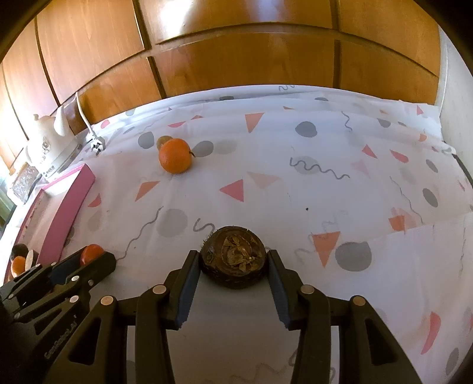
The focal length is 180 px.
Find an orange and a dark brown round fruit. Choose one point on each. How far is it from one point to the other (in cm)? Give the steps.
Orange: at (174, 152), depth ≈ 18.0 cm
Dark brown round fruit: at (233, 253), depth ≈ 10.8 cm
Offset across the image ≈ 10.5 cm
Depth offset = 18.0 − 10.8 = 7.2 cm
Total distance = √(offset across the image² + depth offset²) = √(10.5² + 7.2²) = 12.7 cm
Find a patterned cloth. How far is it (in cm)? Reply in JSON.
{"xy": [348, 183], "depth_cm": 15.4}
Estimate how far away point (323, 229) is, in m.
0.130
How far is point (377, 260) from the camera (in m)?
0.102
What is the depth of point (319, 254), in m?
0.118
